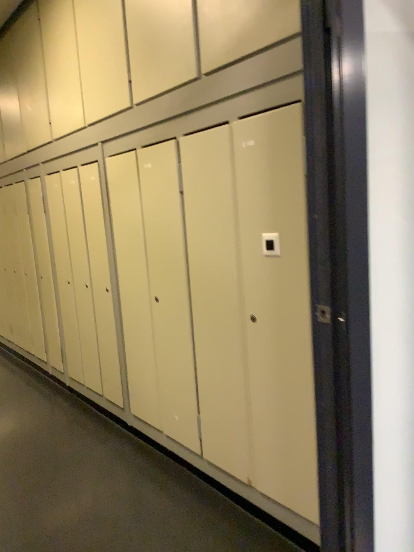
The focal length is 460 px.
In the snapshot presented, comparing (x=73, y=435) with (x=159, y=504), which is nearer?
(x=159, y=504)

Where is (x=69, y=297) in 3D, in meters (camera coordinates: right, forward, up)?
(-1.05, 3.49, -0.21)

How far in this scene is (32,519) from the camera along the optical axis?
2.20 metres

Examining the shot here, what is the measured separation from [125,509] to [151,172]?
1.68 meters

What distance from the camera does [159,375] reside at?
8.43 ft

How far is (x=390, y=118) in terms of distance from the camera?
4.69ft

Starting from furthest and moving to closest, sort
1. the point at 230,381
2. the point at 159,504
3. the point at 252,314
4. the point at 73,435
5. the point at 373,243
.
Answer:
the point at 73,435
the point at 159,504
the point at 230,381
the point at 252,314
the point at 373,243

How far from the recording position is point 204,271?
2.11 meters

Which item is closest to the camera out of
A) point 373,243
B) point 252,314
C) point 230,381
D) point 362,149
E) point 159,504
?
point 362,149

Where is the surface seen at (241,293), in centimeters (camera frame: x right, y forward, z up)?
(15, 194, -10)

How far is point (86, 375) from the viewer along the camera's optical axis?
135 inches

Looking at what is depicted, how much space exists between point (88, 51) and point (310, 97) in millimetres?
1858

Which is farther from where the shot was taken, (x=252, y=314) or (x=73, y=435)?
(x=73, y=435)

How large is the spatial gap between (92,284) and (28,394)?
1.38 m

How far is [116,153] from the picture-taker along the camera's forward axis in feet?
8.63

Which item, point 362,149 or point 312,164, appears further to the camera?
point 312,164

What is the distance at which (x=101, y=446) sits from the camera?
2.87 meters

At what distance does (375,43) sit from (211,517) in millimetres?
2044

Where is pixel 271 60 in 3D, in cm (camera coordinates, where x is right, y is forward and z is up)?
(24, 164, 75)

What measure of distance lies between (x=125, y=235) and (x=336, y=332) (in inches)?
62.4

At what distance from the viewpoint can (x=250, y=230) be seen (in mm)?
1840

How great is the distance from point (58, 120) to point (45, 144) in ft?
1.11

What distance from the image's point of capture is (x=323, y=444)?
1.48m
